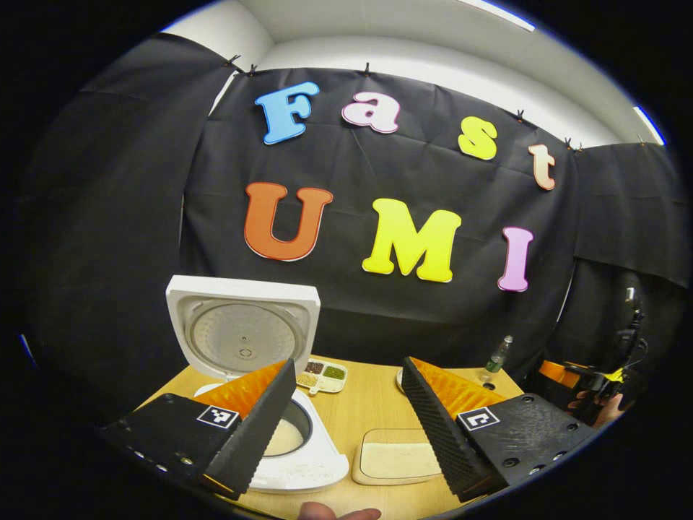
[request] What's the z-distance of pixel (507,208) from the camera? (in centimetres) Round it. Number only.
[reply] 73
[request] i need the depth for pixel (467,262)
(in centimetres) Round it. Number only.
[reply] 78
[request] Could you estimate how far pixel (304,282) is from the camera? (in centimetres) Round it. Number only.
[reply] 77
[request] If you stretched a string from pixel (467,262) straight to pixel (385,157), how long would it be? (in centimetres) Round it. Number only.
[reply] 53
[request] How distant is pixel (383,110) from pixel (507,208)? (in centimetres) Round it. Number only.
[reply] 65
